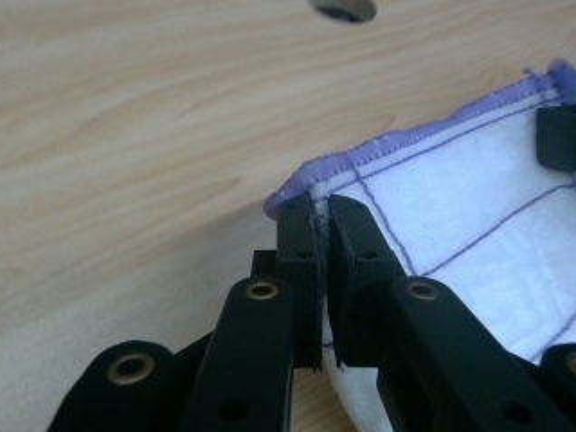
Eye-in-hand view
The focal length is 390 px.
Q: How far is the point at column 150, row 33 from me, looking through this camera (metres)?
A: approximately 0.218 metres
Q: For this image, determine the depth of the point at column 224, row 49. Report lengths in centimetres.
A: approximately 22.2 centimetres
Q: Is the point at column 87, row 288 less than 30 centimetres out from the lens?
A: yep
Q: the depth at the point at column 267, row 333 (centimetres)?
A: approximately 6.1 centimetres
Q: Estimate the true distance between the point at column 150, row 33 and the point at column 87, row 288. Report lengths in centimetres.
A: approximately 15.3 centimetres
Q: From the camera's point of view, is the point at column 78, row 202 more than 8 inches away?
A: nope
